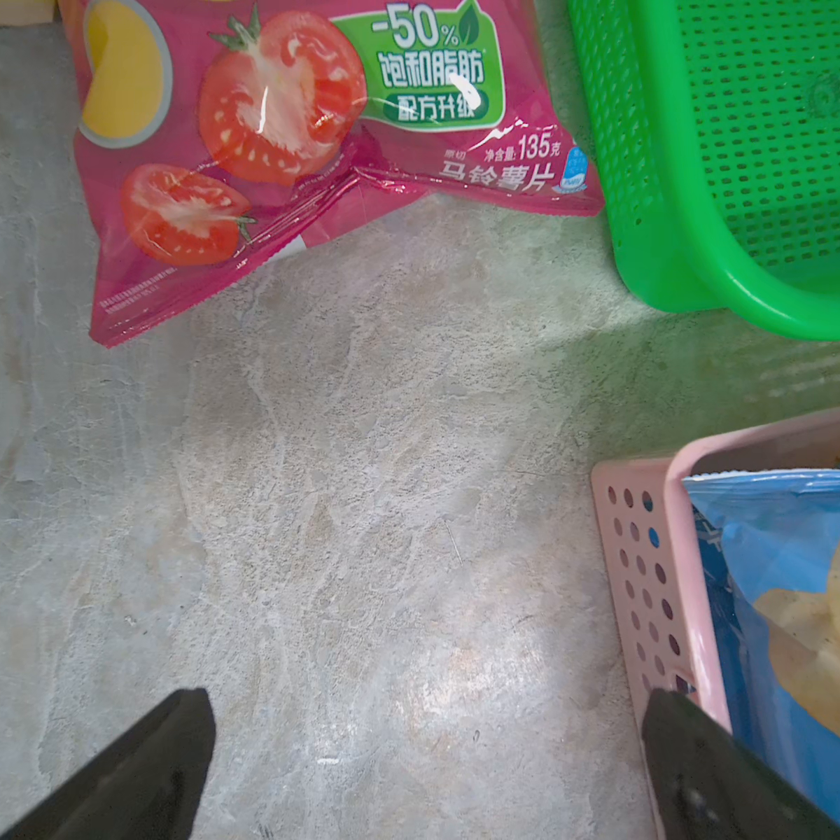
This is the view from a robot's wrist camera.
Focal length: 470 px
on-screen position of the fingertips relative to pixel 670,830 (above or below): above
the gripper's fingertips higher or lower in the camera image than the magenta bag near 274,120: lower
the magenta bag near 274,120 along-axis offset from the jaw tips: 11.1cm
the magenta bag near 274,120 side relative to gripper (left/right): left
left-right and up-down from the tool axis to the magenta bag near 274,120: left 5.0cm, up 10.5cm
